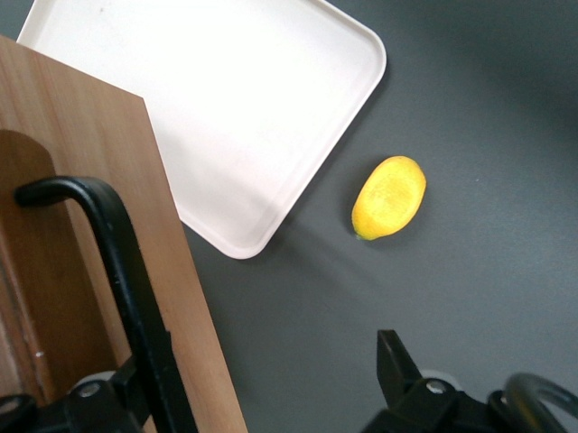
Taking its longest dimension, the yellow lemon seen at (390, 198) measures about 0.087 meters.
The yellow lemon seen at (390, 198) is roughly 0.054 meters across.
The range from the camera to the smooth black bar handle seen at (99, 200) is 0.110 meters.
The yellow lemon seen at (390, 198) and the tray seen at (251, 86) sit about 0.187 meters from each other.
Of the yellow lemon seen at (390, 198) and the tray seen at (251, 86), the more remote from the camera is the tray.
